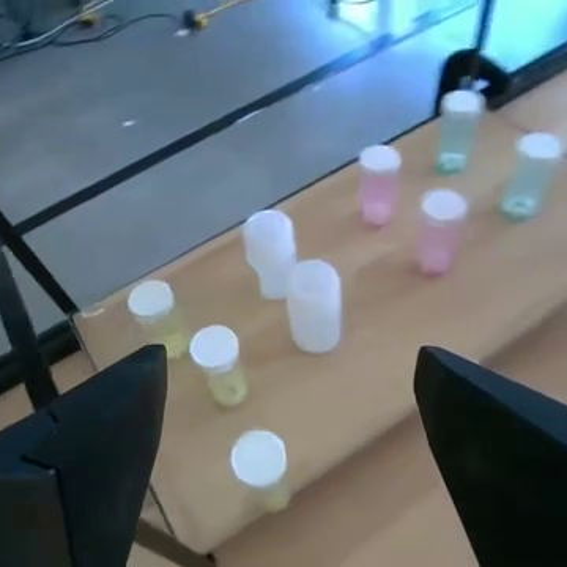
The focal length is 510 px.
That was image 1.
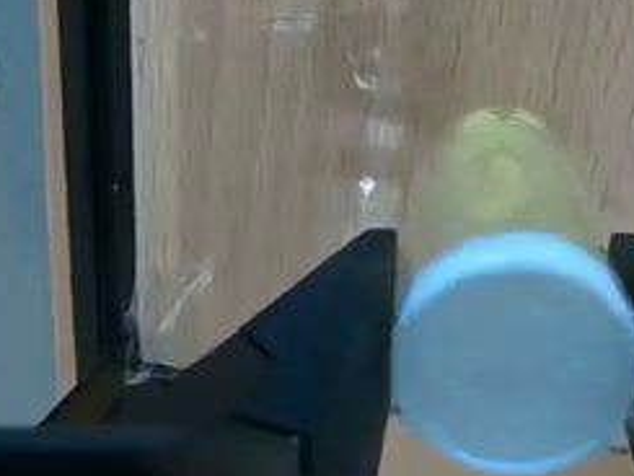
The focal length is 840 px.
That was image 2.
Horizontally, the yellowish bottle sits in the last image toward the right.
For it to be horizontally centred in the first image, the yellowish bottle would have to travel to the right.
